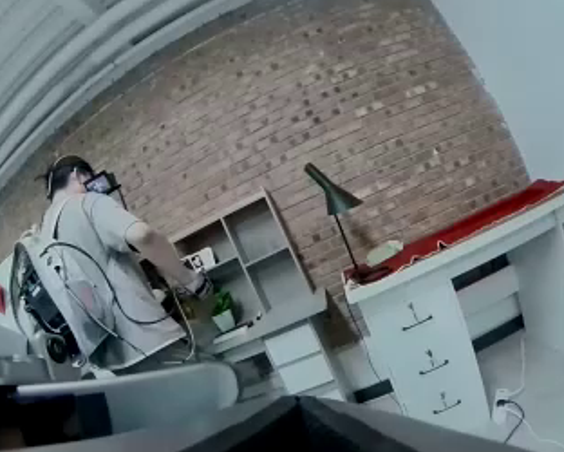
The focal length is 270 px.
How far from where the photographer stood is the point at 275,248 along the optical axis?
144.4cm

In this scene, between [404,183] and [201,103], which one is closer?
[404,183]

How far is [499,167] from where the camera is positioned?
128.9cm

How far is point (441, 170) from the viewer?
1.342 metres

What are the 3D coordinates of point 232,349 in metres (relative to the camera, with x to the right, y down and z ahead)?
(-0.210, 0.506, 1.045)

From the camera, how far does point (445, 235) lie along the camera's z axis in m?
0.986

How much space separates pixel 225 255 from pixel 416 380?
43.38 inches

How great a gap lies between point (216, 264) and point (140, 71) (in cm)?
141.4

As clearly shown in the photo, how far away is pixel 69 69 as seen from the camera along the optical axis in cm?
137.2

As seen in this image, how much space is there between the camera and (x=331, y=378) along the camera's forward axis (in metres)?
0.989

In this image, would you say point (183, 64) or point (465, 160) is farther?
point (183, 64)

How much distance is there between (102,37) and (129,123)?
559 millimetres

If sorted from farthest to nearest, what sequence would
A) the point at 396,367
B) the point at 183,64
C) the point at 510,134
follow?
1. the point at 183,64
2. the point at 510,134
3. the point at 396,367

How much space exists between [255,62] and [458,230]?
4.639ft

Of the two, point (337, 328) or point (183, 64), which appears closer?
point (337, 328)

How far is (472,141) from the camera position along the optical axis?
1.320m

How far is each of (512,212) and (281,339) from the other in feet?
3.398

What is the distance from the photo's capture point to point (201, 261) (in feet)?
4.708

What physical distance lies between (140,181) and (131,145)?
0.840 ft

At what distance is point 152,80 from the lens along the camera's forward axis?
5.309ft

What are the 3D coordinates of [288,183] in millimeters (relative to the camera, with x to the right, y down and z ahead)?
(33, -229, 1462)

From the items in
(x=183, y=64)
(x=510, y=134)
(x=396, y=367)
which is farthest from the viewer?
(x=183, y=64)

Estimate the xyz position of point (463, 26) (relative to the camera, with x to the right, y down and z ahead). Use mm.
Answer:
(1030, -1204, 1241)
